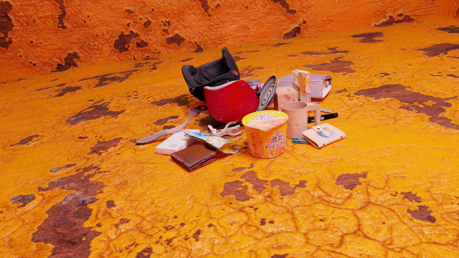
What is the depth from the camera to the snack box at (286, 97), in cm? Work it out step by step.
Opposite edges: (280, 86), (280, 111)
Physical size across the line of sight ≈ 9.4 cm
Size in pixels = 111 - 86 = 25 px
Focal length ≈ 330 px
Distance from the camera = focal length * physical size / size in pixels = 330 * 9.4 / 25 = 124.1 cm
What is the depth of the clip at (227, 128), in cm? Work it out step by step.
Opposite edges: (210, 130), (240, 125)
Physical size across the line of sight ≈ 10.6 cm
Size in pixels = sqrt((240 - 210)^2 + (130 - 125)^2) = 30 px
Distance from the camera = focal length * physical size / size in pixels = 330 * 10.6 / 30 = 116.6 cm
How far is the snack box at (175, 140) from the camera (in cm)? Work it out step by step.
Opposite edges: (156, 152), (199, 131)
Physical size across the line of sight ≈ 16.7 cm
Size in pixels = sqrt((199 - 156)^2 + (152 - 131)^2) = 48 px
Distance from the camera = focal length * physical size / size in pixels = 330 * 16.7 / 48 = 114.8 cm
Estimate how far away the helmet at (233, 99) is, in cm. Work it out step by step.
Opposite edges: (205, 100), (259, 100)
Physical size across the line of sight ≈ 20.6 cm
Size in pixels = 259 - 205 = 54 px
Distance from the camera = focal length * physical size / size in pixels = 330 * 20.6 / 54 = 125.9 cm
